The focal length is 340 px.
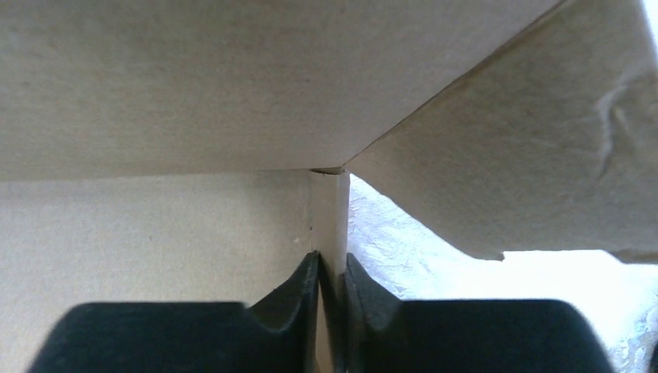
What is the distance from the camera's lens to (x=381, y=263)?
17.7cm

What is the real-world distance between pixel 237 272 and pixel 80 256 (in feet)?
0.209

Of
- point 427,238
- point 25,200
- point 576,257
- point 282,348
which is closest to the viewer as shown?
point 282,348

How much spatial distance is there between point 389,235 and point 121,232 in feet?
0.409

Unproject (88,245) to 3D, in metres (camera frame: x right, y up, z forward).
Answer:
(-0.103, -0.023, 0.139)

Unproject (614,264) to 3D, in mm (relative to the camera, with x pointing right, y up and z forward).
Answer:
(188, -50, 223)

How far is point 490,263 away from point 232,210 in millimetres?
147

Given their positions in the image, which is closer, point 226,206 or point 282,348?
point 282,348

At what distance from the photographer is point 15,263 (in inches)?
5.18

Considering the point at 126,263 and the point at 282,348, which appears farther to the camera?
the point at 126,263

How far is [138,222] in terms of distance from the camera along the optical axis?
0.144 m

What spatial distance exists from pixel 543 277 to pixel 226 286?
18.7 centimetres

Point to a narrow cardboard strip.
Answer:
(330, 210)

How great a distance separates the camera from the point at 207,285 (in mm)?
153

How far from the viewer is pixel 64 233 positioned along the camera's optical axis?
0.447ft

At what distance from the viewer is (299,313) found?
7.7 centimetres

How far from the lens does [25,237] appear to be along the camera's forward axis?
5.20 inches

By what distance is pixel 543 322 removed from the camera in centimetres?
3.3
